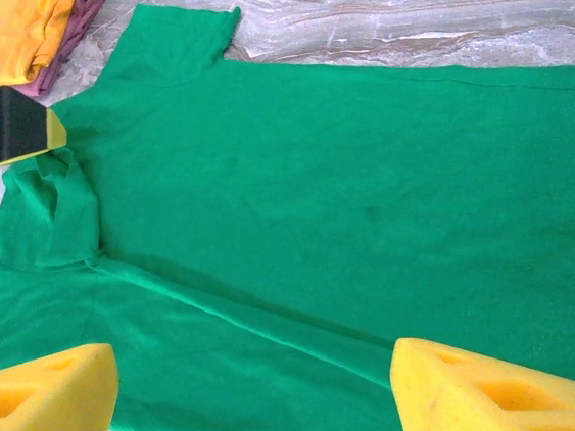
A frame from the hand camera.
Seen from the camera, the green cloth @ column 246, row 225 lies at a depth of 31.1 centimeters.
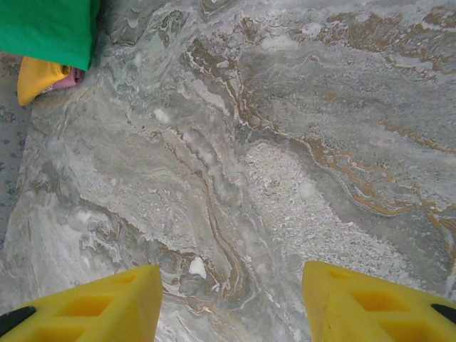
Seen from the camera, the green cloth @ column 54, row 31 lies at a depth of 38.2 centimeters.
